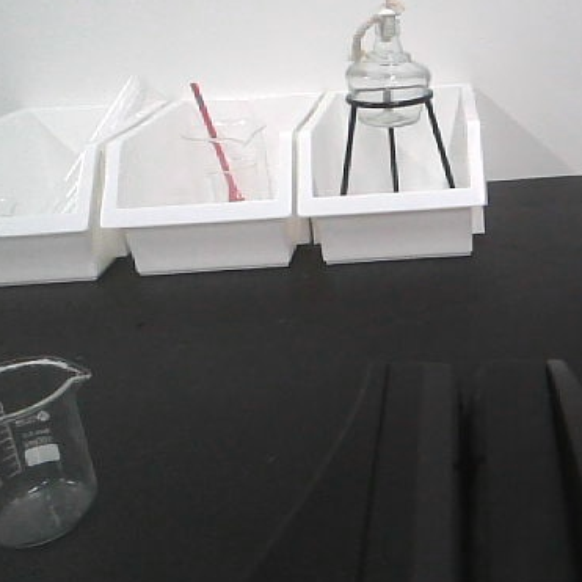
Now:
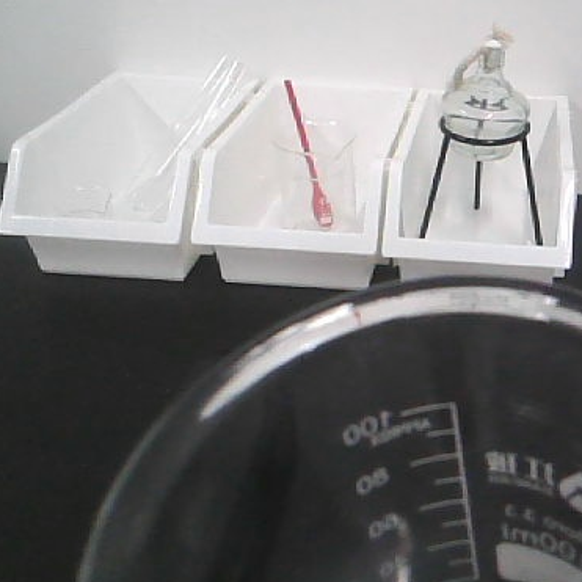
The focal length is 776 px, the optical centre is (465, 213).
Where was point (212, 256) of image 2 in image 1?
[127, 256]
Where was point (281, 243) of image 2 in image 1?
[194, 217]
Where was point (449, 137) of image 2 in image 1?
[356, 106]
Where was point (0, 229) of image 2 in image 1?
out of view
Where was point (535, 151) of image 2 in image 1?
[446, 134]
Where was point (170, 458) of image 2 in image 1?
on the gripper
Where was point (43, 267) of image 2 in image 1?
out of view
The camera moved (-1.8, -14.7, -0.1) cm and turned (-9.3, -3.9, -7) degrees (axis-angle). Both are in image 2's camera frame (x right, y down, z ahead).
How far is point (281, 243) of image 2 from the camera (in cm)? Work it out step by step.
Match in image 1: (194, 217)
Lens distortion: small
Without the rotation = (194, 217) rotated by (9.3, 3.9, 7) degrees = (257, 62)
Parallax in y = 62 - 243 = -181 px
Pixels from centre = 62 - 213 = -151 px
Depth = (focal length × move down - pixels from centre × move ahead) / parallax = (776 × (-14.7) - (-151) × (-0.1)) / (-181) = (-11407.2 - 15.1) / (-181) = -11422.3 / (-181) = 63.1 cm
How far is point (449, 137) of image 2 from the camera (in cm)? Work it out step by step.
Match in image 1: (356, 106)
Lens distortion: small
Without the rotation = (356, 106) rotated by (9.3, 3.9, 7) degrees = (428, -35)
Parallax in y = -35 - 137 = -172 px
Pixels from centre = -35 - 213 = -248 px
Depth = (focal length × move down - pixels from centre × move ahead) / parallax = (776 × (-14.7) - (-248) × (-0.1)) / (-172) = (-11407.2 - 24.8) / (-172) = -11432 / (-172) = 66.5 cm
